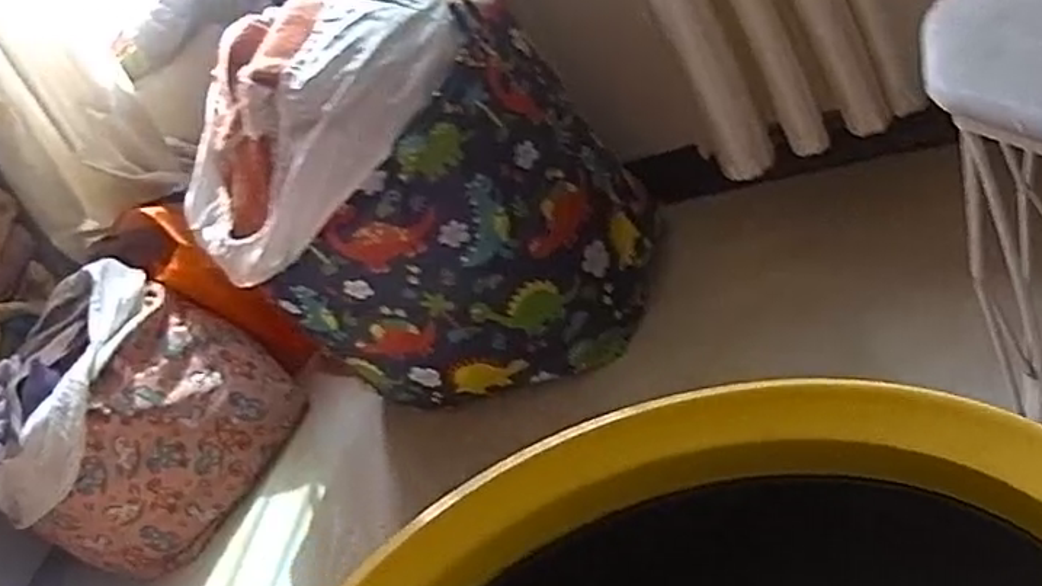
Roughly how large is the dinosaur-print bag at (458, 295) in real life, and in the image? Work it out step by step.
Physical span ~ 48.9 cm
Opposite edges: (393, 399), (576, 112)
Span in the image = sqrt((576 - 393)**2 + (399 - 112)**2) = 340 px
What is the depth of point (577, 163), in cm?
117.5
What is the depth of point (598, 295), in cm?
119.3
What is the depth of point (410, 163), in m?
1.004
